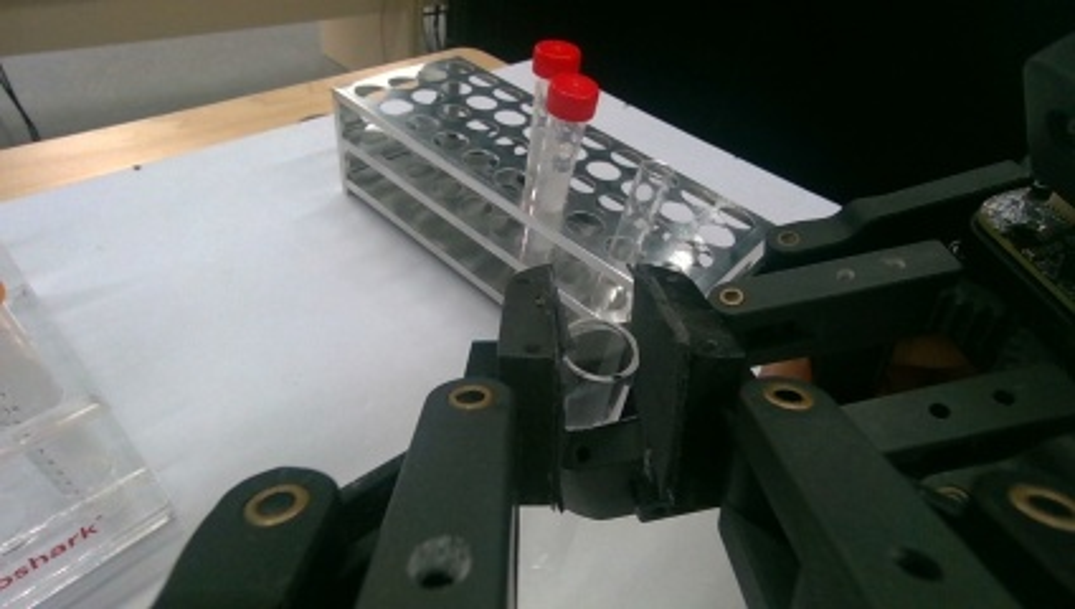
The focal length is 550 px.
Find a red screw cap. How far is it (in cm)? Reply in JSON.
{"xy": [571, 87], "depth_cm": 21.9}
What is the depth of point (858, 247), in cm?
13.0
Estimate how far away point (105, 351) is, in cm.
25.4
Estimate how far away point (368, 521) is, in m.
0.068
